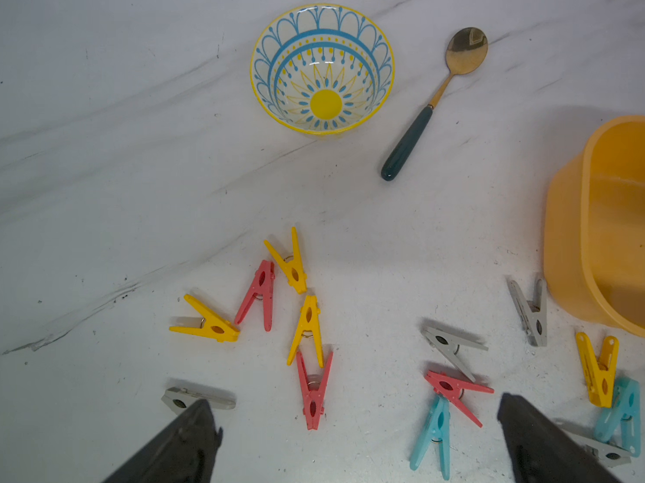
Would the test x > width / 2 evaluate to true for the grey clothespin at (531, 310)?
yes
After a quarter turn clockwise of the image, which of the grey clothespin at (531, 310) or the dark green handle lies closer to the left edge?
the grey clothespin
Taking min over x of the image's centre point and the grey clothespin at (531, 310), which would be picked, the object or the centre?
the centre
